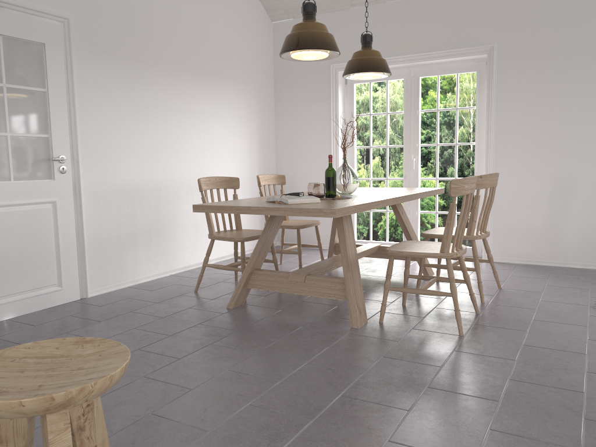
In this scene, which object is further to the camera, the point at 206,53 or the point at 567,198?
the point at 206,53

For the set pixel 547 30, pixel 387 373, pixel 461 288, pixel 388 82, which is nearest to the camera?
pixel 387 373

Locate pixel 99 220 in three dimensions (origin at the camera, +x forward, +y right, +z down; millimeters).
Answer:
(4031, -1552, -20)

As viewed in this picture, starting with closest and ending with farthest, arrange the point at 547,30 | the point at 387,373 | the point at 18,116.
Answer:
the point at 387,373
the point at 18,116
the point at 547,30

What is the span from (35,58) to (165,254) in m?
1.90

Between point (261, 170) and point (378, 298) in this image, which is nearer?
point (378, 298)

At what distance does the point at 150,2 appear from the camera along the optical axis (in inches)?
173

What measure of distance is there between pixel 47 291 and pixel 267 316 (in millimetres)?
1610

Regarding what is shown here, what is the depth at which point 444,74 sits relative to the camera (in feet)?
17.4

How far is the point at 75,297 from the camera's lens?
389 centimetres

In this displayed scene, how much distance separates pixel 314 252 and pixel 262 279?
2236 millimetres

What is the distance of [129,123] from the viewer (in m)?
4.25

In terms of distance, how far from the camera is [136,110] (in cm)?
431

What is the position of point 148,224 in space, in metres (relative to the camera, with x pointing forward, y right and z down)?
(4.48, -1.30, 0.01)

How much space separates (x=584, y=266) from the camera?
15.4ft

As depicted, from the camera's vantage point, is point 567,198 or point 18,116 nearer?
point 18,116

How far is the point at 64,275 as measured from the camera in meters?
3.79

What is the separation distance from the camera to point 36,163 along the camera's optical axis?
11.8ft

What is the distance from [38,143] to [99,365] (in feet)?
8.91

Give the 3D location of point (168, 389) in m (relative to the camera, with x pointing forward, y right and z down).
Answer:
(2.31, -0.58, 0.74)

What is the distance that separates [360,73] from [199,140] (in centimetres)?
172

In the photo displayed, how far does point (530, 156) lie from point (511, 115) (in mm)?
427

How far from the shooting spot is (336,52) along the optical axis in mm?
3377
